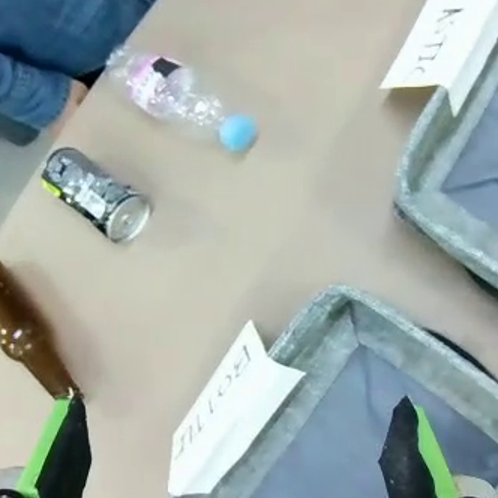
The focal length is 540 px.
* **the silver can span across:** 44mm
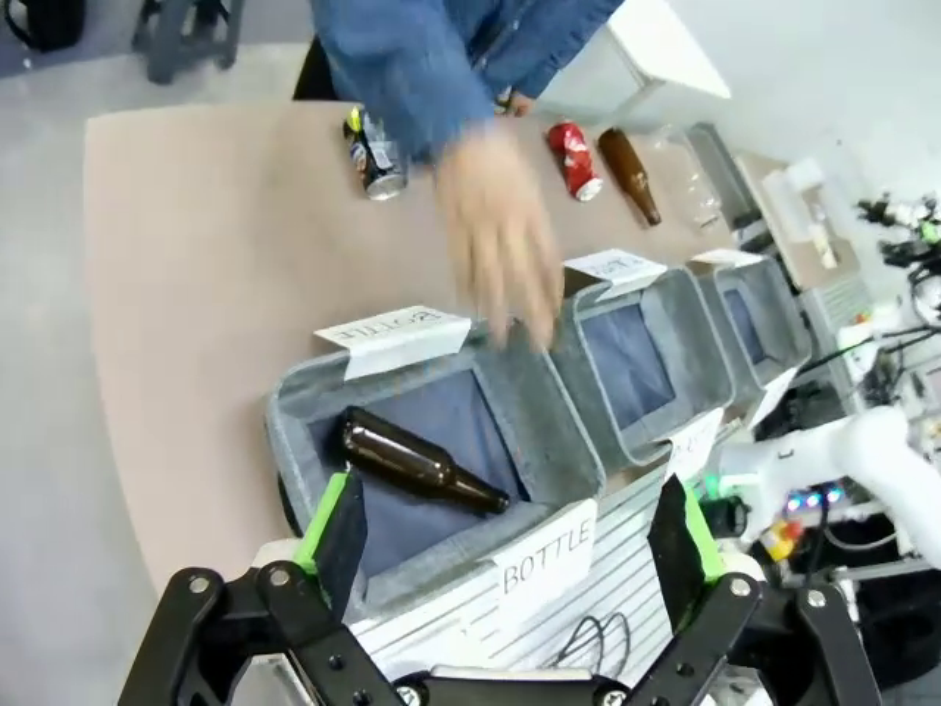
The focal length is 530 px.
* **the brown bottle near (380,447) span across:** 52mm
